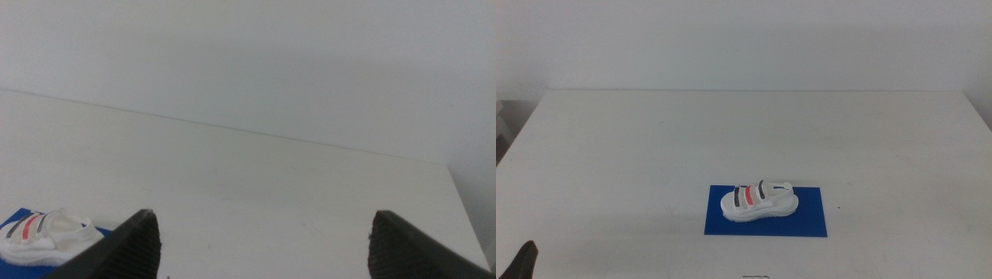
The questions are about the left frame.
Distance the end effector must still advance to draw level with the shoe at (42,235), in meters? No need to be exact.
0.21
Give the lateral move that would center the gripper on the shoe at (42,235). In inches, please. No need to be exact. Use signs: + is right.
-9
